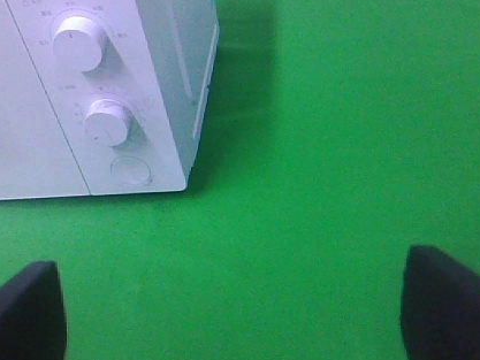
For the fingers to line up with the round button at x=80, y=38, the hand should shift 0.093 meters to the left.
Moving straight along its axis, the tool tip reaches the level of the round button at x=80, y=38 after 0.307 meters.
